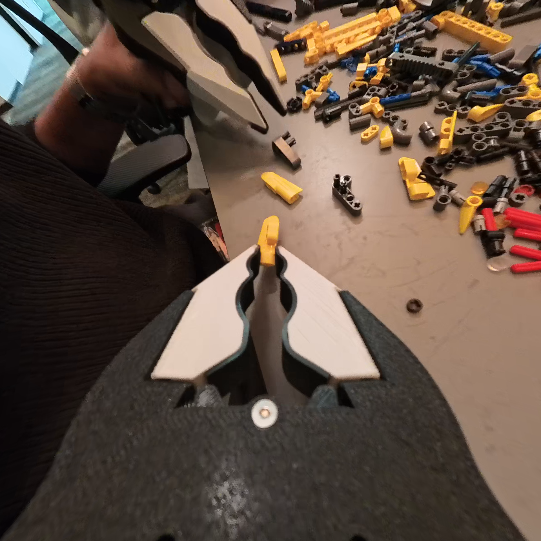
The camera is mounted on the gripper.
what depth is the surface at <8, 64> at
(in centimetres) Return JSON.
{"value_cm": 294.6}
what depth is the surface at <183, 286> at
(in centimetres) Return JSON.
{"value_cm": 22.2}
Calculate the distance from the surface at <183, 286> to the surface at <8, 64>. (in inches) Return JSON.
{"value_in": 199.3}
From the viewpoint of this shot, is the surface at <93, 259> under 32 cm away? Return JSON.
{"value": true}
